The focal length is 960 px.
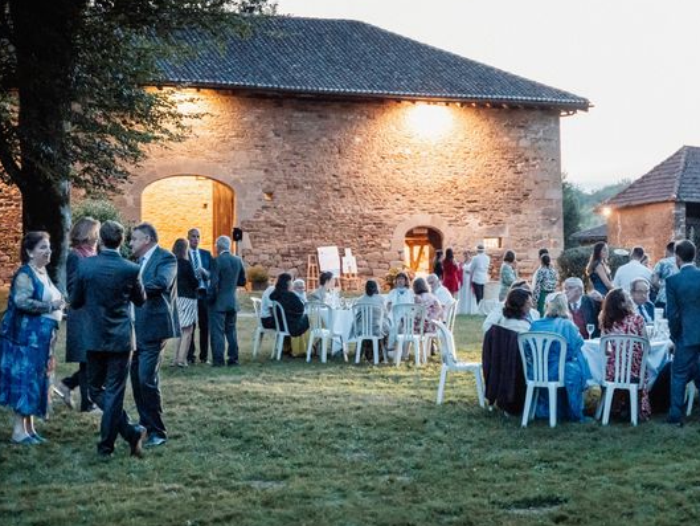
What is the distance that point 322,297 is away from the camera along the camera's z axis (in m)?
12.7

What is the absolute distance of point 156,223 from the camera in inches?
1129

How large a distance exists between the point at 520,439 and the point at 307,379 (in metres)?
3.73

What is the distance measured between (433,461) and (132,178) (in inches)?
675

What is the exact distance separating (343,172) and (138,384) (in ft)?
55.9

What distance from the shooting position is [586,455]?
6.37 metres

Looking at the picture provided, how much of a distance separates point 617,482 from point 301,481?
1.85m

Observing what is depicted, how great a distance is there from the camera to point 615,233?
34.8 m

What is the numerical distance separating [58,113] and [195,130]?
8476 millimetres

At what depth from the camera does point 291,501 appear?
17.0 ft

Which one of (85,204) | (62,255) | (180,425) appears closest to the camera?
(180,425)

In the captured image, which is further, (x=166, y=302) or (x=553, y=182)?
(x=553, y=182)

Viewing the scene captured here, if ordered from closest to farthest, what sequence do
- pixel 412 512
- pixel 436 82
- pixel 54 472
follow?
pixel 412 512 → pixel 54 472 → pixel 436 82

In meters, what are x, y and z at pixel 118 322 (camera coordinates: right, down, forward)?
(-1.50, 0.39, 6.23)

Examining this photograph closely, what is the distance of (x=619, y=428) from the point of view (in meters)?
7.36

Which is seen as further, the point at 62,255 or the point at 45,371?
the point at 62,255

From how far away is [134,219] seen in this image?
72.4ft

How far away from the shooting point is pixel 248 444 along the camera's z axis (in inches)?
270

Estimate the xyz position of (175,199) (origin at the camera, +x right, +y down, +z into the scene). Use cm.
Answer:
(-522, -190, 2875)

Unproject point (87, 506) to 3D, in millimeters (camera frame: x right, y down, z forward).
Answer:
(-1389, 1291, 5085)

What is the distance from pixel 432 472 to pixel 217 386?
4196mm

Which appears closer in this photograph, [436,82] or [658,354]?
[658,354]

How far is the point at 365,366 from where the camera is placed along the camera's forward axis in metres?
11.5
